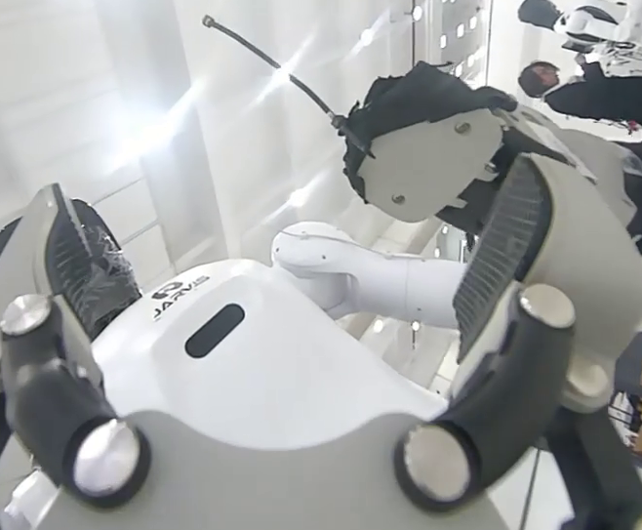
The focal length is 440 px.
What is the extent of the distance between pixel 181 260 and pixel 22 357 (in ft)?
19.547

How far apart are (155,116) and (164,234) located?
1542mm

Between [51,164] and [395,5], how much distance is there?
5724 mm

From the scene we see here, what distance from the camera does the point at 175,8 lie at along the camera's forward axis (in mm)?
4346

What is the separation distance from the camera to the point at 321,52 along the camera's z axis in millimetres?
5899

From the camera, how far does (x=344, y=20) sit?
5.952 metres

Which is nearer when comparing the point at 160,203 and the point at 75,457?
the point at 75,457

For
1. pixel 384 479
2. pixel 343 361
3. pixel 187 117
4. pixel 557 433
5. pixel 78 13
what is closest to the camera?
pixel 384 479

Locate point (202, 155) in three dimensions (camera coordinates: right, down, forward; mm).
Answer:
(-1473, -1356, 5109)

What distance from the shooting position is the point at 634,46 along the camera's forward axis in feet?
7.863

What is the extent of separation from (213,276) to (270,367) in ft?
0.394

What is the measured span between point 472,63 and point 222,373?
771.2 cm

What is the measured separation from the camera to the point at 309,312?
47.0 cm

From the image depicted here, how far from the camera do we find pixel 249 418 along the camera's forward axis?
377mm

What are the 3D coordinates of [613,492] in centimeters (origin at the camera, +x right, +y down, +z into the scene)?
(4.2, 3.1, 7.9)

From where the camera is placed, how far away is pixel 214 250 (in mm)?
5717

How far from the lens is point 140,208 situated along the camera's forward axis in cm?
533.9

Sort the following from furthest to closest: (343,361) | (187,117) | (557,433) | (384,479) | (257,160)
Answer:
(257,160) → (187,117) → (343,361) → (557,433) → (384,479)

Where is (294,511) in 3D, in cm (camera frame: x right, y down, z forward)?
(-0.4, 2.9, 6.3)

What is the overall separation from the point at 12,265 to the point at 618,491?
114mm

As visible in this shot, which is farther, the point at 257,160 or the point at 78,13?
the point at 257,160

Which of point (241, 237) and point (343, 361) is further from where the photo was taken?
point (241, 237)

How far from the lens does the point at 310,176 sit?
641.4 cm
